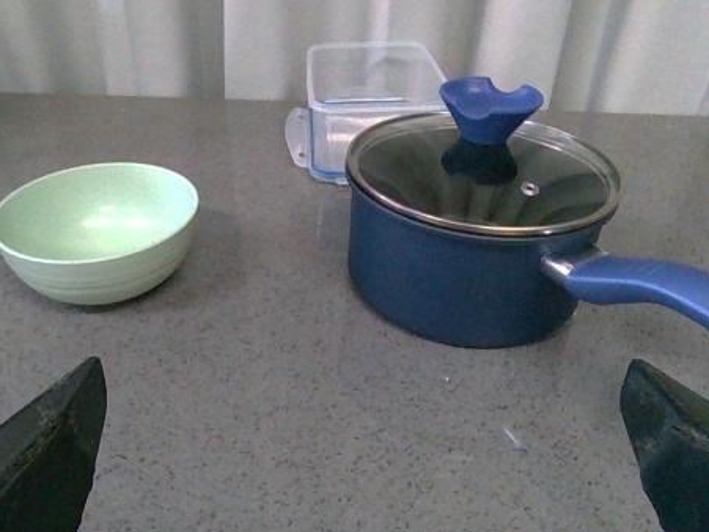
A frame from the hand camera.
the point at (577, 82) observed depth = 76.4 cm
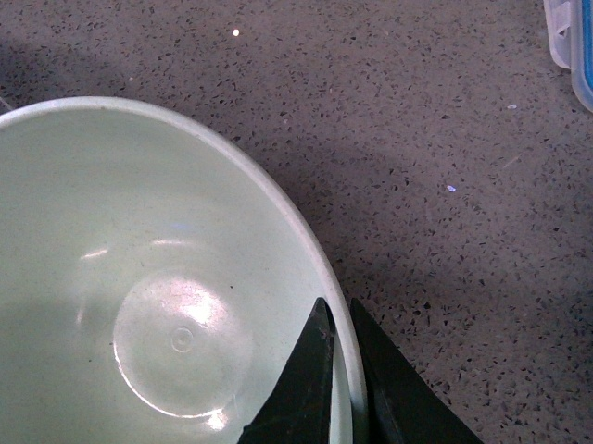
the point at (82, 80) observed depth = 17.7 cm
